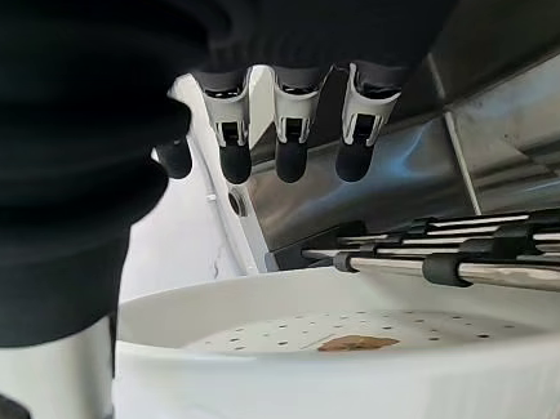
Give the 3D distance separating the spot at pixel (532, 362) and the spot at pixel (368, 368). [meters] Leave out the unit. 0.037
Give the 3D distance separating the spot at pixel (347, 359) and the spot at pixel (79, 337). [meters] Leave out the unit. 0.053
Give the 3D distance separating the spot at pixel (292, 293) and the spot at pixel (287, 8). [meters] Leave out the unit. 0.199
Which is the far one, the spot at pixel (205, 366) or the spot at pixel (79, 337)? spot at pixel (205, 366)
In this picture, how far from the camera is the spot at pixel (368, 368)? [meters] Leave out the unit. 0.085
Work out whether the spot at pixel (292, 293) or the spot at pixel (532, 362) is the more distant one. spot at pixel (292, 293)
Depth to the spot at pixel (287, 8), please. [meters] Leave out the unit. 0.072
